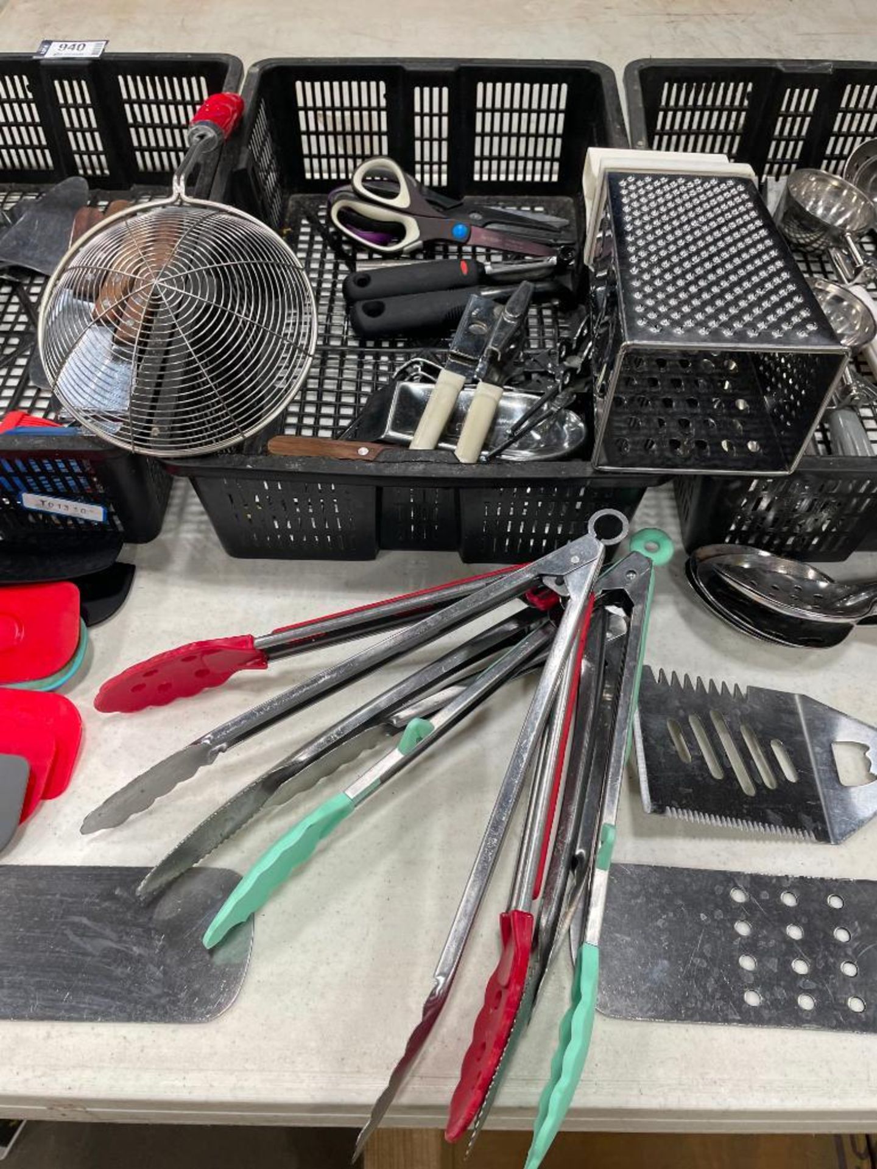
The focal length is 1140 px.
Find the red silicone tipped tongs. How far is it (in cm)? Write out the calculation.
Pixel: (519, 908)
Edges: (458, 1138), (589, 600)
Apparent size = √((589 − 458)² + (1138 − 600)²) = 554 px
Physical size ≈ 25.1 cm
Distance from the camera = focal length × physical size ÷ apparent size = 1140 × 25.1 ÷ 554 = 51.6 cm
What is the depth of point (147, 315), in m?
0.699
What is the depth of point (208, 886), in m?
0.610
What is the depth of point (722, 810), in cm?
63.3
